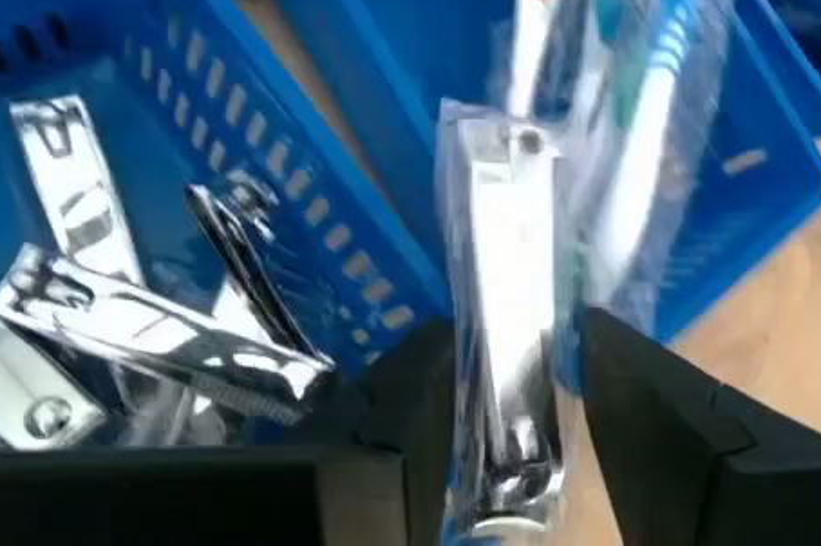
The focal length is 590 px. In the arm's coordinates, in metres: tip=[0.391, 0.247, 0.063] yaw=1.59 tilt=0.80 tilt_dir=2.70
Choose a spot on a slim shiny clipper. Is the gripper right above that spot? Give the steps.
Slim shiny clipper: at (501, 329)
Going straight down, the gripper lands at: (516, 329)
Gap right in the picture ≈ -0.004 m
Gap up in the picture ≈ 0.000 m
Picture right, in the arm's axes = (cos(yaw), sin(yaw)) = (cos(1.59), sin(1.59)) = (-0.019, 1.000)
Picture up, in the arm's axes = (-sin(yaw), cos(yaw)) = (-1.000, -0.019)
Move = gap right · picture right + gap up · picture up = -0.004 · (-0.019, 1.000) + 0.000 · (-1.000, -0.019) = (0.000, -0.004) m
Goal = tip + move = (0.391, 0.247) + (0.000, -0.004) = (0.391, 0.243) m
Distance to move = √(0.000² + (-0.004)²) = 0.004 m
Lined up (within 0.02 m)? 0.004 < 0.02, so yes
